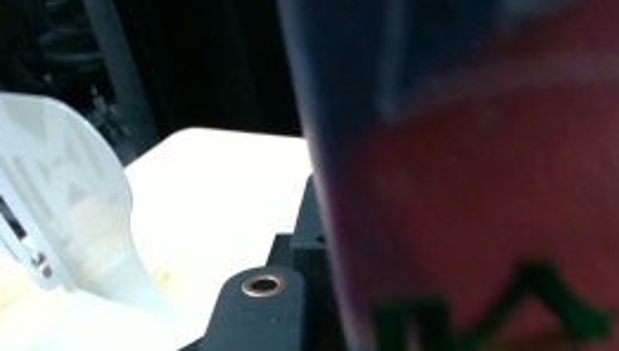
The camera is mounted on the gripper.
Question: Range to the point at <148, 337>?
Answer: 366 millimetres.

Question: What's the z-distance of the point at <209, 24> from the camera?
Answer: 1405 millimetres.

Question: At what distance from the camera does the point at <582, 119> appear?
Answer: 36 millimetres.

